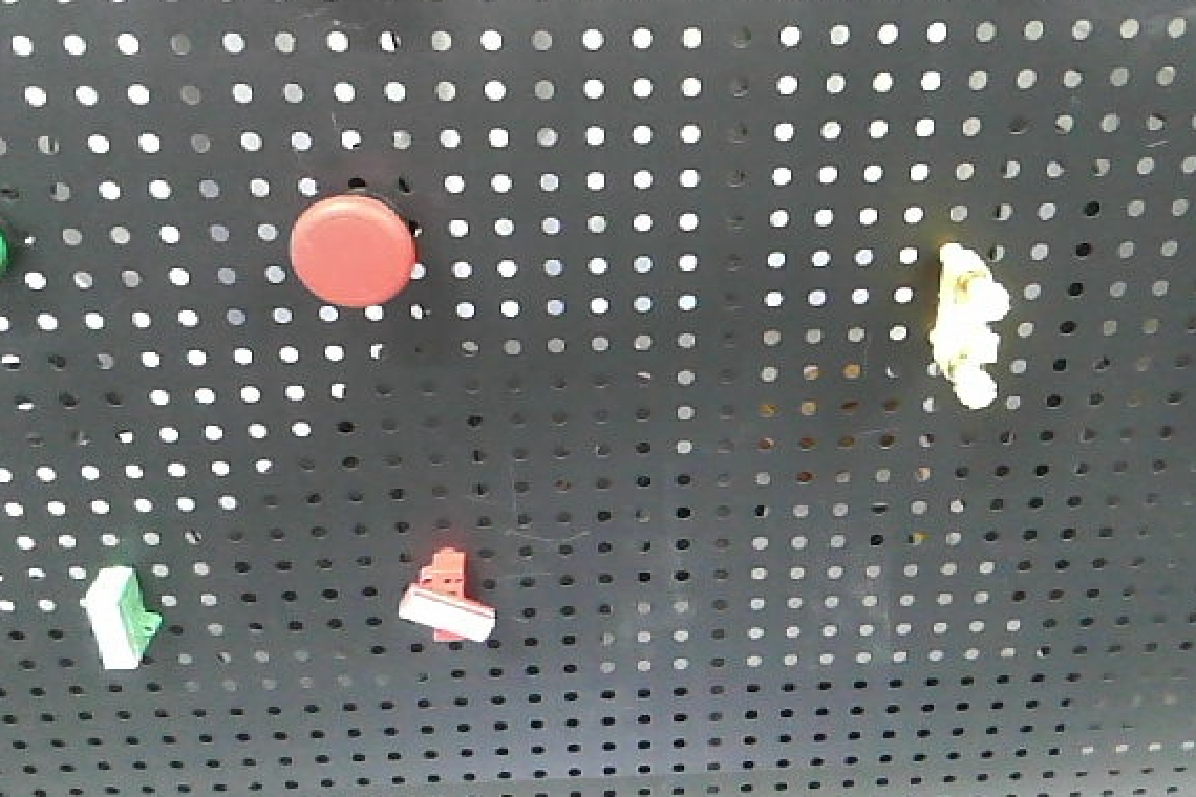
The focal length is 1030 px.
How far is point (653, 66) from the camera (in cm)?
33.3
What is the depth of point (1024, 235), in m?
0.369
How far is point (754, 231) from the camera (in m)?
0.361
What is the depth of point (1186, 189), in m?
0.364
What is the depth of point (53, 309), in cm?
35.7
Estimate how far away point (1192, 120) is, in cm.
35.3
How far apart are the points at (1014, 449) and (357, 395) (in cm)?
25.5
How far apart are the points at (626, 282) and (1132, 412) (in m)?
0.209
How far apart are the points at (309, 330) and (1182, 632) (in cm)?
38.9
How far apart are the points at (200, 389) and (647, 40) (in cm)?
20.4
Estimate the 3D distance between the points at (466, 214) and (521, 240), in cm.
2.0
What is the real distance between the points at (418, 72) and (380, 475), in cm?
15.6
